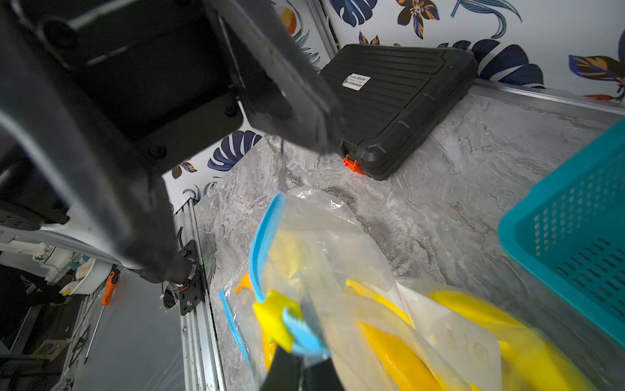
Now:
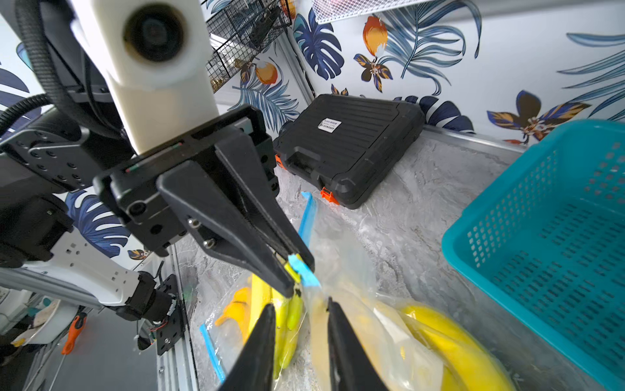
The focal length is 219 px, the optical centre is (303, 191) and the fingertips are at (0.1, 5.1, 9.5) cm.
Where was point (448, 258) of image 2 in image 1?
[504, 244]
